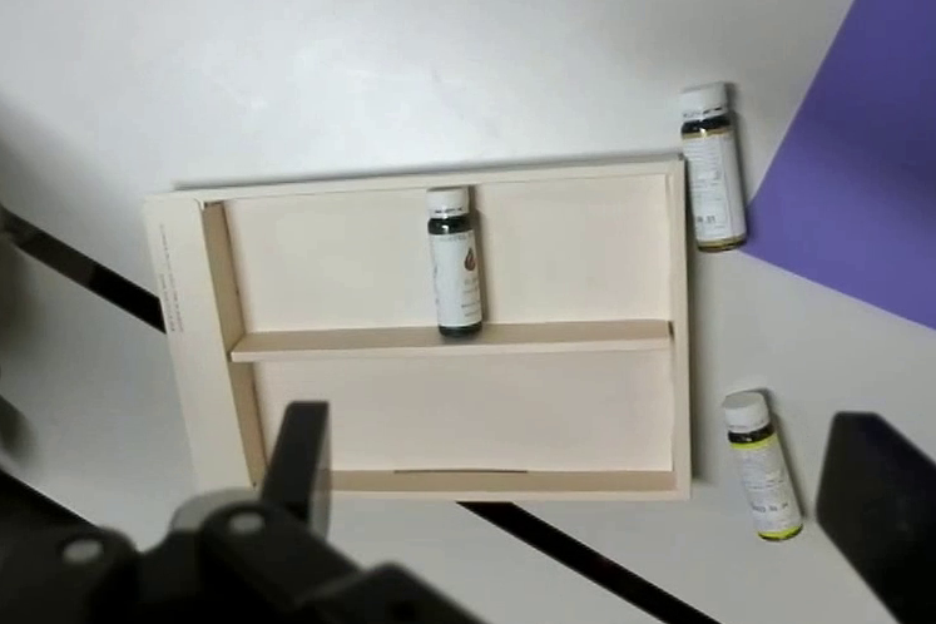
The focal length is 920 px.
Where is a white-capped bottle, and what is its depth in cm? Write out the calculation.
Pixel: (752, 435)
Opposite edges: (739, 392), (784, 539)
Apparent span = √((784 − 739)² + (539 − 392)²) = 154 px
Actual span ≈ 8.1 cm
Depth = focal length × actual span / apparent span = 920 × 8.1 / 154 = 48.4 cm
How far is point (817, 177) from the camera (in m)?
0.446
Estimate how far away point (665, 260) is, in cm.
47.4
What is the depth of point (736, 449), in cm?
48.1
